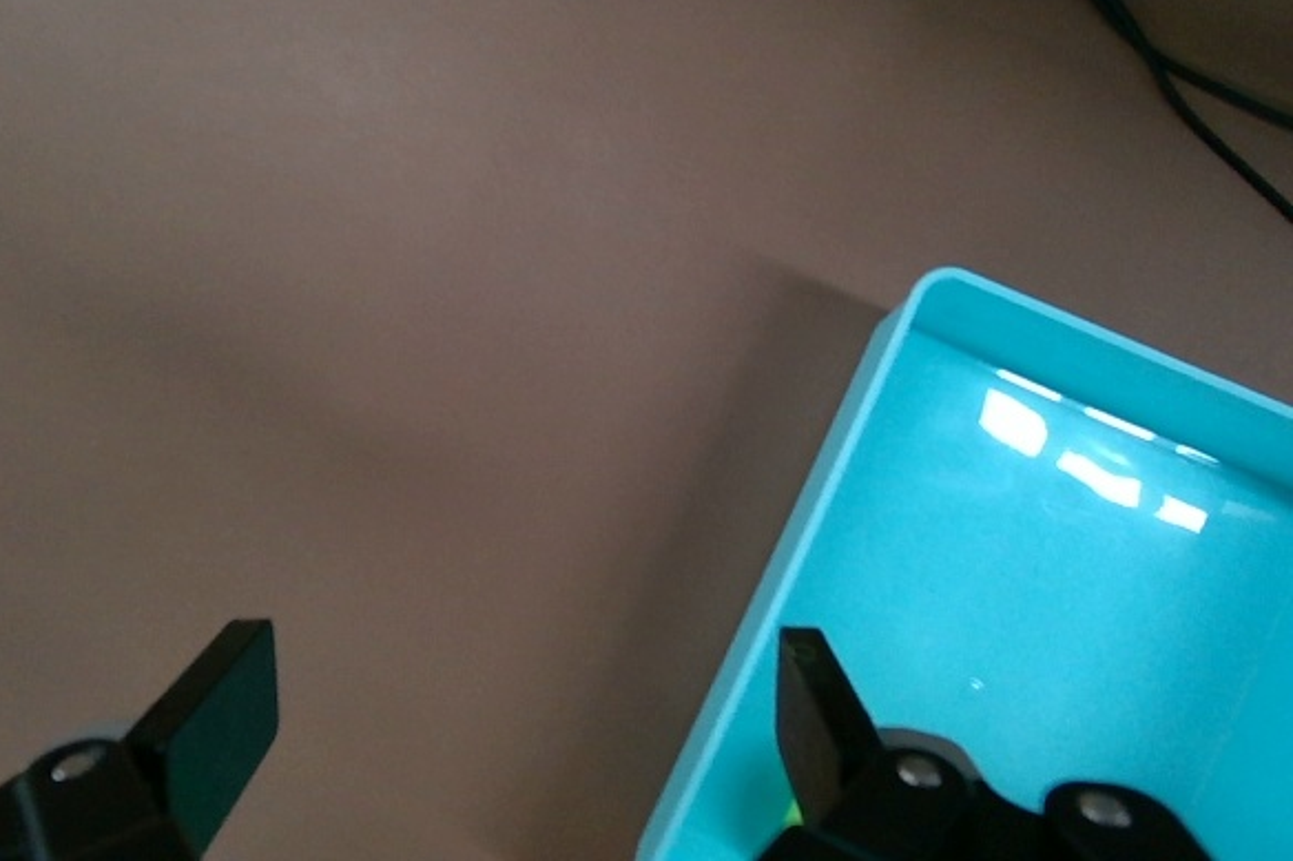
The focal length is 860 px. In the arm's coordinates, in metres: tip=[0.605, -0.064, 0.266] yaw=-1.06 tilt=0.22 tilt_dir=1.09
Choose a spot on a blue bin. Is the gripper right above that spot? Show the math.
Blue bin: at (1035, 545)
Spot straight below the gripper: (628, 488)
Gap right in the image: about 0.193 m
Gap up in the image: about -0.027 m
Image right, in the arm's axes = (cos(yaw), sin(yaw)) = (cos(-1.06), sin(-1.06)) = (0.489, -0.872)
Image up, in the arm's axes = (-sin(yaw), cos(yaw)) = (0.872, 0.489)
Move = gap right * image right + gap up * image up = 0.193 * (0.489, -0.872) + (-0.027) * (0.872, 0.489) = (0.071, -0.181) m
Goal = tip + move = (0.605, -0.064) + (0.071, -0.181) = (0.676, -0.245) m
Distance to move = sqrt(0.071^2 + (-0.181)^2) = 0.194 m
Lined up (within 0.02 m)? 0.194 >= 0.02, so no
